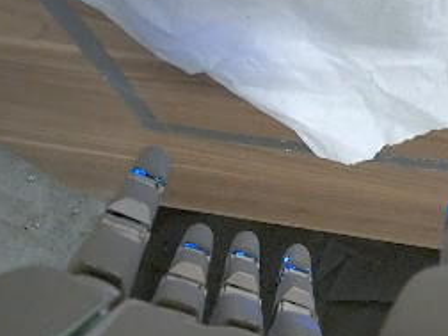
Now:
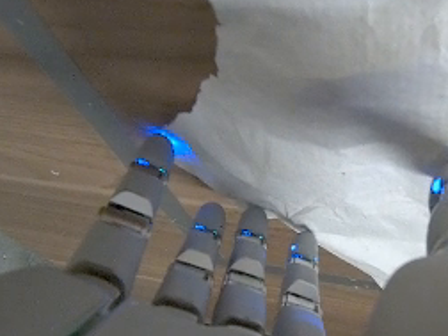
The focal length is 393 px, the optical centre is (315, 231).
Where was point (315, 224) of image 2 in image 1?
[235, 76]
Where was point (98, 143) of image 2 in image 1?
out of view
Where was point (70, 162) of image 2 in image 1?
out of view
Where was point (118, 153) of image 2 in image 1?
out of view
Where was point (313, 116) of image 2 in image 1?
out of view
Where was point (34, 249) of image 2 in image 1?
out of view
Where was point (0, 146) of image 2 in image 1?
out of view
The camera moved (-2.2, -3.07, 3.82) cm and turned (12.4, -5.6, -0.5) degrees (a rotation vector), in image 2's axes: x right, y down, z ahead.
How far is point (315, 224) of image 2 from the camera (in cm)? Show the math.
Same point in image 1: (235, 76)
Lens distortion: small, but non-square pixels can throw off triangulation
Depth by eye ≈ 19.4 cm
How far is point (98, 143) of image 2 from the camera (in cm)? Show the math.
Same point in image 1: out of view, so can't triangulate
Depth by eye ≈ 19.8 cm
